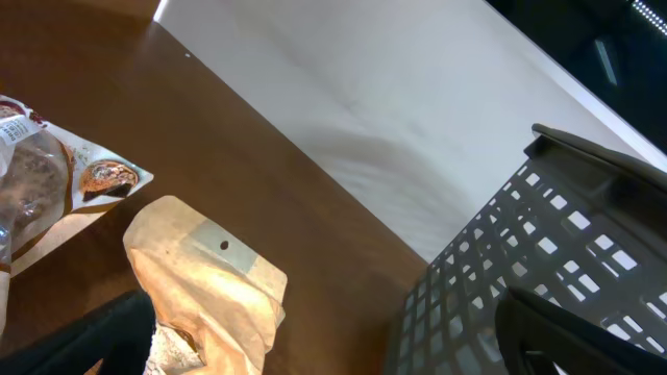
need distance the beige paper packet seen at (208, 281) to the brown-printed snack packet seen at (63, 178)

0.118 metres

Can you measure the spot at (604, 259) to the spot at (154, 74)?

0.560 metres

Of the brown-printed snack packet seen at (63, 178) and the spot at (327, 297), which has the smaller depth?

the brown-printed snack packet seen at (63, 178)

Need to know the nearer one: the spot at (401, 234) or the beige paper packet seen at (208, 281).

the beige paper packet seen at (208, 281)

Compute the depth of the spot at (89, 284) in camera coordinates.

0.229 metres

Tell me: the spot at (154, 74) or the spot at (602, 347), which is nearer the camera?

the spot at (602, 347)

